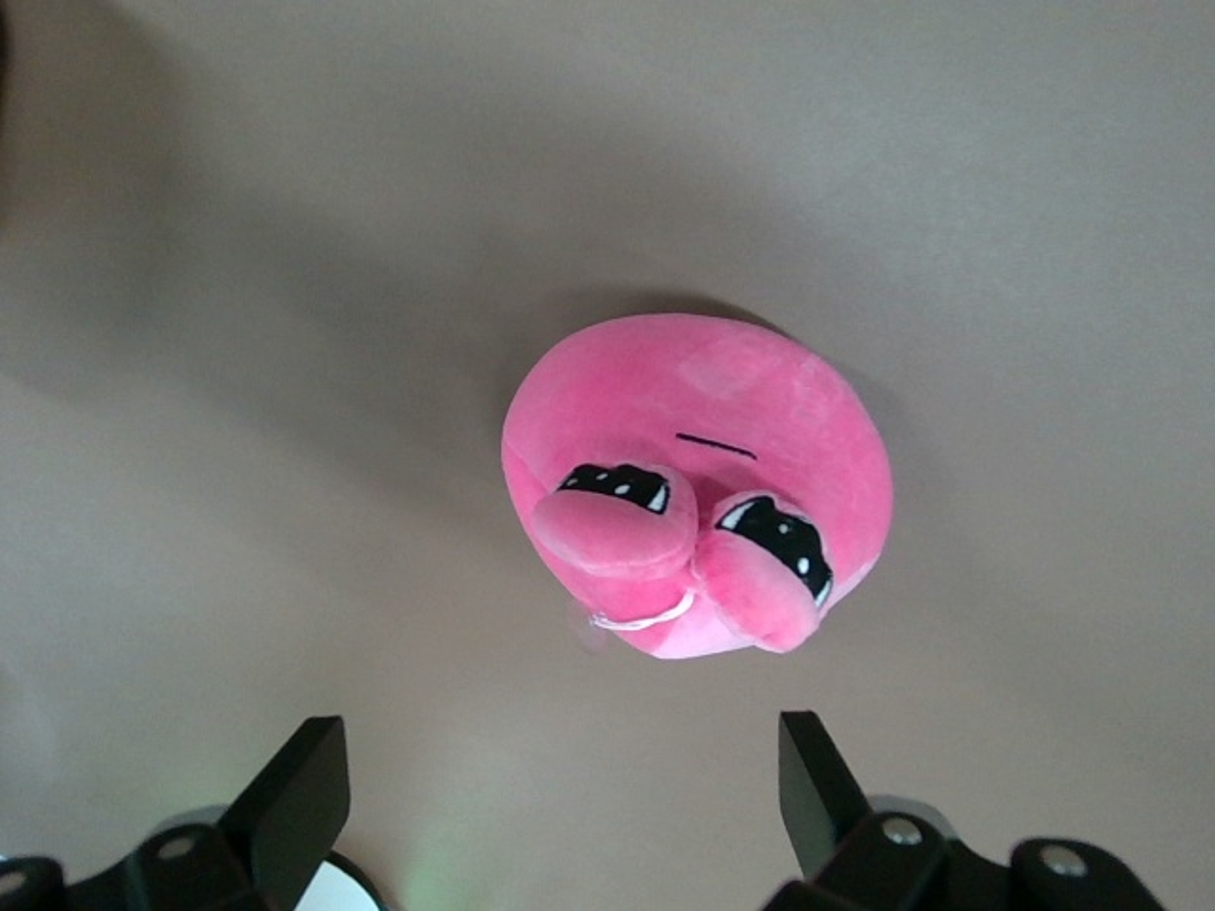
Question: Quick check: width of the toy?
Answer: Approx. 17.8 cm

